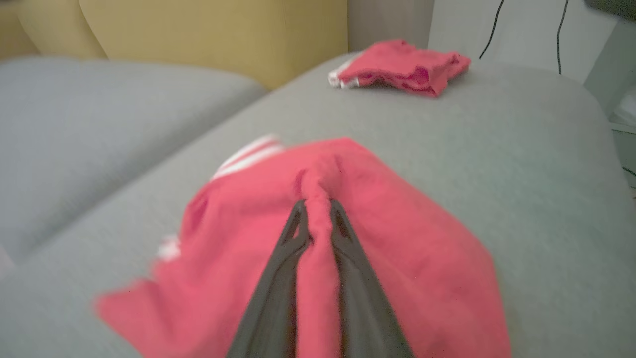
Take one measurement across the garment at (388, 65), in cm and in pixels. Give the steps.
Physical span ≈ 16.8 cm
Edge pixels: (347, 61), (460, 73)
Apparent span = √((460 − 347)² + (73 − 61)²) = 114 px
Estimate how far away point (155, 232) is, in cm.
19.3
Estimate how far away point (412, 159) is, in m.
0.231
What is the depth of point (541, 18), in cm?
66.9
